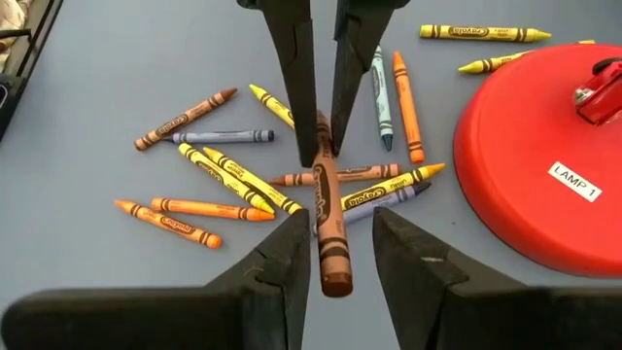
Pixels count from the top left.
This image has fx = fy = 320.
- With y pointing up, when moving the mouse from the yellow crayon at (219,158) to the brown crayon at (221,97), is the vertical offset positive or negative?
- positive
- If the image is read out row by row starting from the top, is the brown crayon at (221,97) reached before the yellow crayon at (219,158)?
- yes
